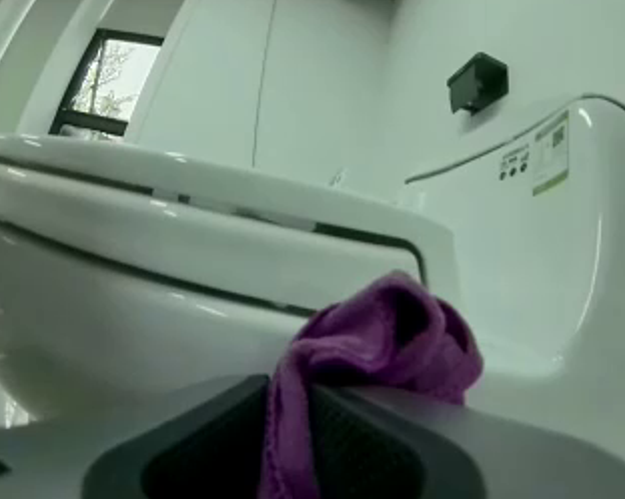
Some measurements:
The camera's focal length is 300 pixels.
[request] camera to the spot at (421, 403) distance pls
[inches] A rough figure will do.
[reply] 3 in
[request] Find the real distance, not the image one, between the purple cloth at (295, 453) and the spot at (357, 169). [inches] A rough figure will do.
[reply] 73 in
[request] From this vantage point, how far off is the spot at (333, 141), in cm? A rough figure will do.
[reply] 182 cm
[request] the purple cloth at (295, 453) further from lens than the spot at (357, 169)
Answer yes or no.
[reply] no
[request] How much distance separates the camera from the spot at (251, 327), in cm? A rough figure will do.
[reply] 13 cm
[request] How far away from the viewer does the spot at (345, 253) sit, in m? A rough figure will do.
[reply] 0.15 m
